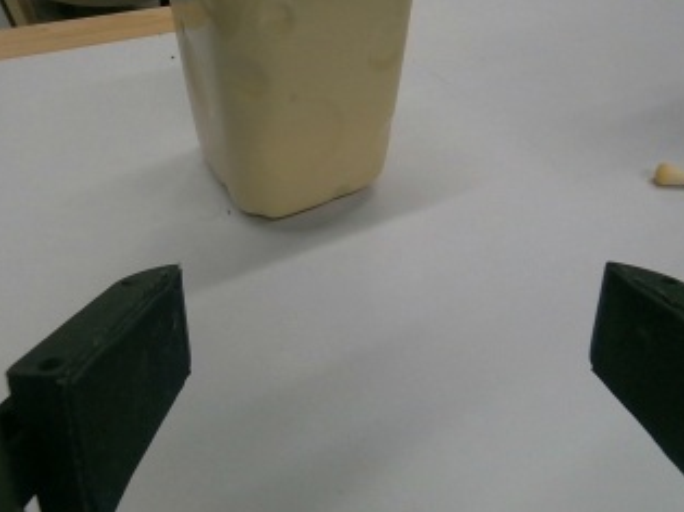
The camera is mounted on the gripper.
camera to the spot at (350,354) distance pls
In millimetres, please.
186 mm
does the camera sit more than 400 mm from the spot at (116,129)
no
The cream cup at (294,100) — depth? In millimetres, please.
179 mm
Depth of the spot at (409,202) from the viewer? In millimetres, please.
245 mm
